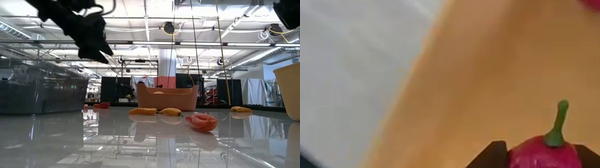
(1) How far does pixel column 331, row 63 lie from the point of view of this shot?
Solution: 0.250 m.
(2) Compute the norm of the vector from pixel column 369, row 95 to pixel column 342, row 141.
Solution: 0.047 m.
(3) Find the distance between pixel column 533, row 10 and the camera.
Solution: 0.171 m.
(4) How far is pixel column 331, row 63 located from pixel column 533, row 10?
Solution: 0.143 m.
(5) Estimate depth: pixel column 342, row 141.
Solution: 0.268 m.
